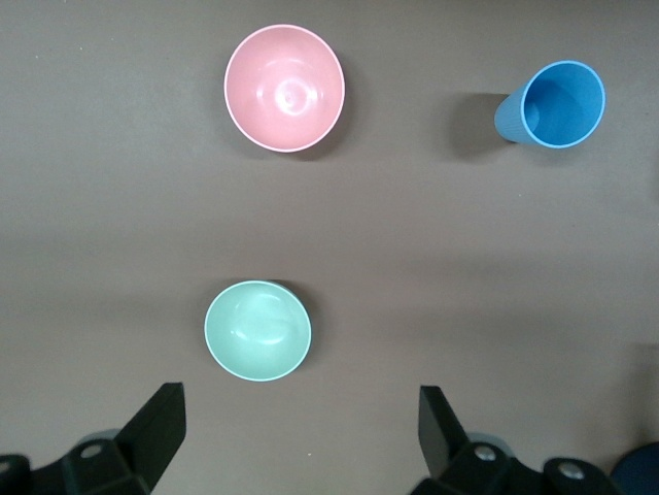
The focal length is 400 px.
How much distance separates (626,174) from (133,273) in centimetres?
66.7

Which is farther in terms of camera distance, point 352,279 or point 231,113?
point 352,279

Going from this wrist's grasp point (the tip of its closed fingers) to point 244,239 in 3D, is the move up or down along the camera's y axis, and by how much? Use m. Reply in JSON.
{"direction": "up", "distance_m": 0.072}

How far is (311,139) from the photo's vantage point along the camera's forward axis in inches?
18.55

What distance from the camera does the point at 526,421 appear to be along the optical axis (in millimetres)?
579

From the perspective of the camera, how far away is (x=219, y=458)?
601mm

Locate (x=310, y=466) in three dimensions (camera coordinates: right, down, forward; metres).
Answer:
(-0.033, 0.330, 0.601)

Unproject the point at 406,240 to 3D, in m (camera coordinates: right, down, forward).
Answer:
(0.099, -0.011, 0.530)

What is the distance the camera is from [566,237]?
526mm

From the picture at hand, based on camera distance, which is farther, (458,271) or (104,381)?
(104,381)

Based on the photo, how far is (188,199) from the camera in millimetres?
525

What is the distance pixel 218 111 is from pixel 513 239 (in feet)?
1.369

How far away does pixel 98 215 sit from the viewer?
1.741 feet

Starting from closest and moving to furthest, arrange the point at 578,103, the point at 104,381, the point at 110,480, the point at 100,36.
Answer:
the point at 110,480 < the point at 578,103 < the point at 100,36 < the point at 104,381

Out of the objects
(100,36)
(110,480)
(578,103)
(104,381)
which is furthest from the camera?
(104,381)

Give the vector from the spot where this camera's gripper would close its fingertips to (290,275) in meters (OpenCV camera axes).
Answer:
(-0.045, -0.023, 0.380)

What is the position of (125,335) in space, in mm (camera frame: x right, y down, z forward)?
(-295, 123, 564)

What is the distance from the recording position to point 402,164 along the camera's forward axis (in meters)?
0.511

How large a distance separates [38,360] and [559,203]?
2.491 ft

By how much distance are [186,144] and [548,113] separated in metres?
0.450

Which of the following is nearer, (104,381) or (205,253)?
(205,253)

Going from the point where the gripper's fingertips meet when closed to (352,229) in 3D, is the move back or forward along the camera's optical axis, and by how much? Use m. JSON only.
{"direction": "forward", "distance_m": 0.365}

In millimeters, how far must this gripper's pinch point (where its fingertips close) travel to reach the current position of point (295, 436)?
483

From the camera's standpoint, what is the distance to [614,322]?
547 millimetres

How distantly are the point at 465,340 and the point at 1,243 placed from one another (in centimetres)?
65.4

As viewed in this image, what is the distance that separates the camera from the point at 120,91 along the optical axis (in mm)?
499

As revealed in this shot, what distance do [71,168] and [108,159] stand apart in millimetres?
52
